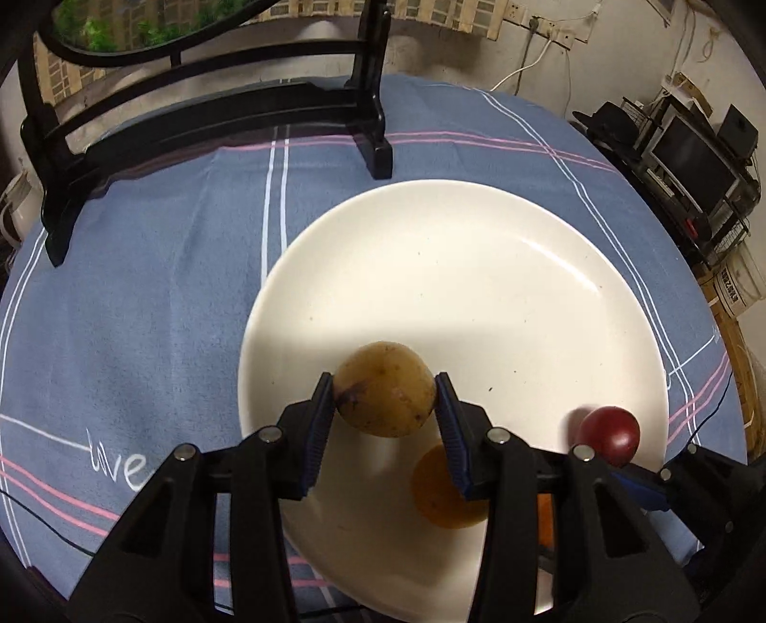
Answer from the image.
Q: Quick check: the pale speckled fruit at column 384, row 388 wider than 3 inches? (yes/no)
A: No.
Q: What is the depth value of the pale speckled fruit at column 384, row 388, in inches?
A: 4.0 inches, roughly.
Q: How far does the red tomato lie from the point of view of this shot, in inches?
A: 4.0 inches or so.
